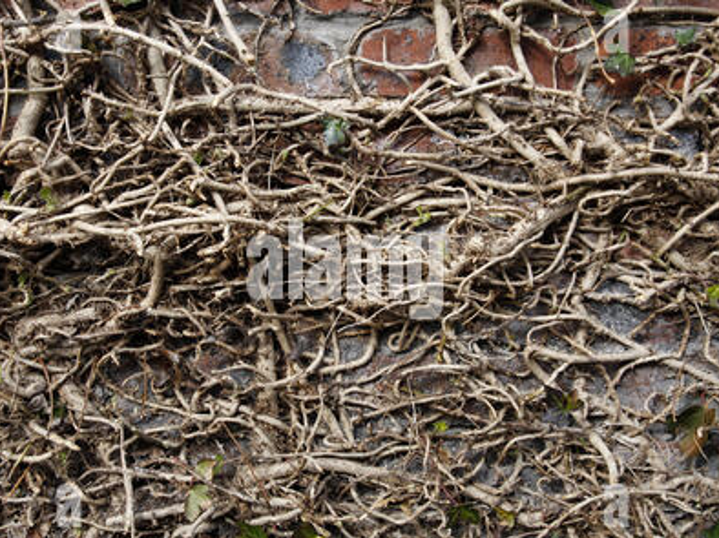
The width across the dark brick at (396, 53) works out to 0.13 meters.
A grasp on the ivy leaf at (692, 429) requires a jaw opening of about 0.07 meters.
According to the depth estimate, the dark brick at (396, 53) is 1.50 meters from the camera.
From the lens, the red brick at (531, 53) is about 1.50 meters away.
